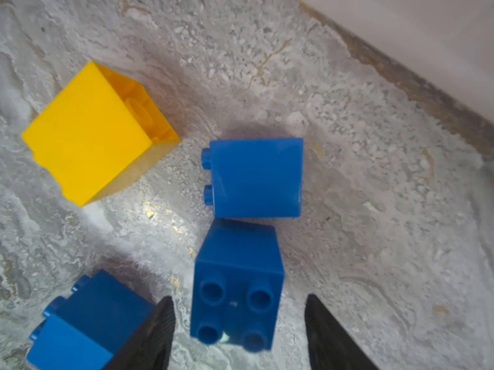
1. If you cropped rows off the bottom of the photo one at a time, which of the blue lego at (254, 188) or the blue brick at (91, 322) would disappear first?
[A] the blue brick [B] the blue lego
A
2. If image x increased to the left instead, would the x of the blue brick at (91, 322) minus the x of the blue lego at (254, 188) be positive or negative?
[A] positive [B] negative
A
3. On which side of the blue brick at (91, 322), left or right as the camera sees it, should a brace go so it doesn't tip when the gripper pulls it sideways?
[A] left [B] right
B
